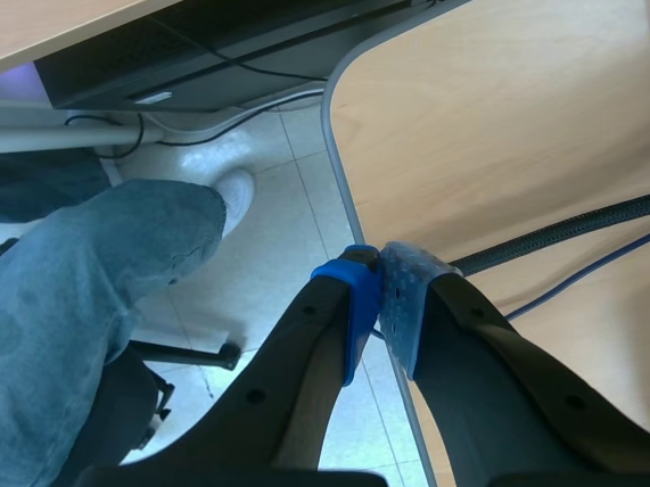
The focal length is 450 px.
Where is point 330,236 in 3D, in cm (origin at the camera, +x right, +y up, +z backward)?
(1.5, 1.8, -114.4)

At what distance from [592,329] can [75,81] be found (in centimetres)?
61.0

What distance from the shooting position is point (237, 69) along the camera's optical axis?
25.68 inches

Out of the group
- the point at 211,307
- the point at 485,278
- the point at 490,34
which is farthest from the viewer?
the point at 211,307

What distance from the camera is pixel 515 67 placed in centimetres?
31.4

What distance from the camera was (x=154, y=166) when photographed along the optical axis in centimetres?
116.6

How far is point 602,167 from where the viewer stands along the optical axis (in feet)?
1.06

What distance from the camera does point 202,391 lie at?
1.28m

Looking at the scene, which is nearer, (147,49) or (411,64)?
(411,64)

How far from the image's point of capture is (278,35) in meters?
0.53

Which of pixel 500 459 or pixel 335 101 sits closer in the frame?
pixel 500 459

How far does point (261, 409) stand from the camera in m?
0.07

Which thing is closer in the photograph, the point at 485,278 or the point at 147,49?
the point at 485,278

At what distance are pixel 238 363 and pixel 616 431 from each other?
50.38 inches

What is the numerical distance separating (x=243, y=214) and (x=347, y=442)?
2.304 ft

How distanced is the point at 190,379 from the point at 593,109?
1219 millimetres

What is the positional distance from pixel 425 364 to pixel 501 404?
35 mm

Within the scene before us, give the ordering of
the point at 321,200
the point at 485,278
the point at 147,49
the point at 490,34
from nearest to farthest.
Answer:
1. the point at 490,34
2. the point at 485,278
3. the point at 147,49
4. the point at 321,200

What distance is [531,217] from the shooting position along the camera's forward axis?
0.34 m

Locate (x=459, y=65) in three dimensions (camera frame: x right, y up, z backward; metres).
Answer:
(0.097, 0.128, -0.318)

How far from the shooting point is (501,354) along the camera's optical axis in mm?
75

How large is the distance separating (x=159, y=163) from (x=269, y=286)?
0.42 m

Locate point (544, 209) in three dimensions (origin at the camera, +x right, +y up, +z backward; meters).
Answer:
(0.168, 0.026, -0.336)
